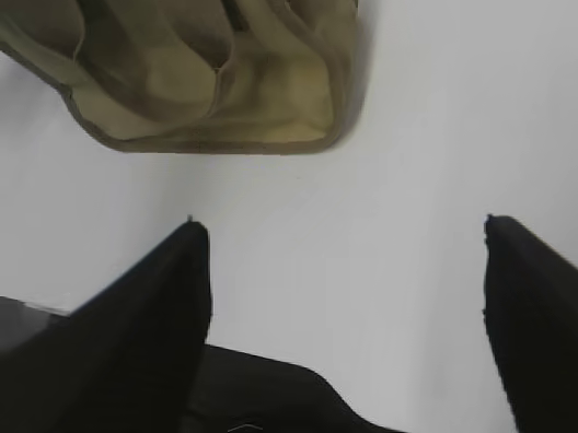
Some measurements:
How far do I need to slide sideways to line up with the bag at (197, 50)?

Left: 9.5 cm.

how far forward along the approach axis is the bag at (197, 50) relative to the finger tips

25.8 cm.

